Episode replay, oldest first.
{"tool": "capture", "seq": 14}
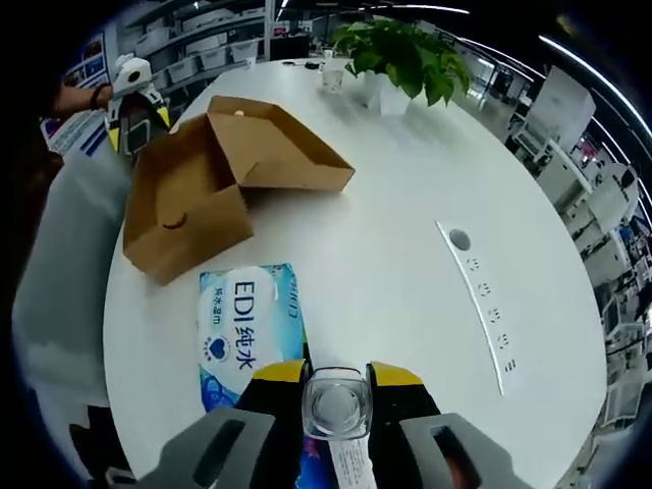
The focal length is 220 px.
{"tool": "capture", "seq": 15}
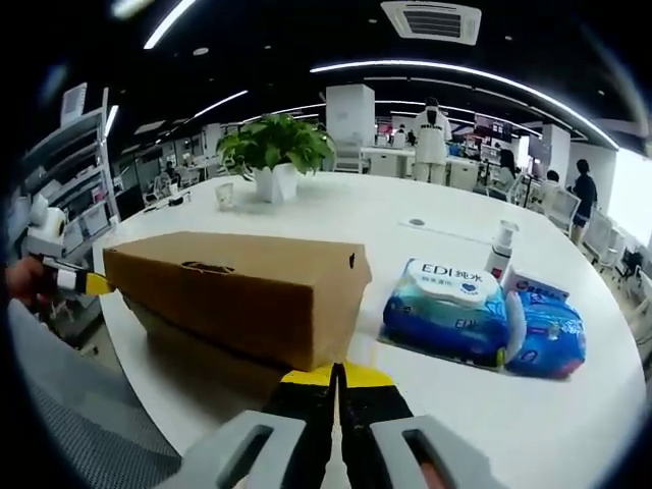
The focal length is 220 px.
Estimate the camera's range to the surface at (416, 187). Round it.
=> Roughly 33 inches from the viewpoint.
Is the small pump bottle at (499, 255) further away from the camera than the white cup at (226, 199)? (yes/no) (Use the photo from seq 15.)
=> no
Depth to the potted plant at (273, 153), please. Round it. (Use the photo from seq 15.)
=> About 20 inches.
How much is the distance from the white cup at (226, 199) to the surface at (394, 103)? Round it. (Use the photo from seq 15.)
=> Best guess: 247 inches.
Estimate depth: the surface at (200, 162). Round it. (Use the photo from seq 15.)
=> Close to 166 inches.
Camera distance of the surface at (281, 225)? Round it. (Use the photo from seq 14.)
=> Estimated at 11 inches.
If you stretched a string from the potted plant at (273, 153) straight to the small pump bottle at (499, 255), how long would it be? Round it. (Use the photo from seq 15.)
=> I get 22 inches.
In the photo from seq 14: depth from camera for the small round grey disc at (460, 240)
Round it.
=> Approximately 12 inches.
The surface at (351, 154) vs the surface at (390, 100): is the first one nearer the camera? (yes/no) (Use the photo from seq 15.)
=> yes
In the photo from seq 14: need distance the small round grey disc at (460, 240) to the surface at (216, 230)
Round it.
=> Just about 14 inches.
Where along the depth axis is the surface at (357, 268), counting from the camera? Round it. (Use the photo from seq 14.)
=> Depth: 10 inches.
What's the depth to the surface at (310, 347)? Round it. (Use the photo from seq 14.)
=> Around 8 inches.
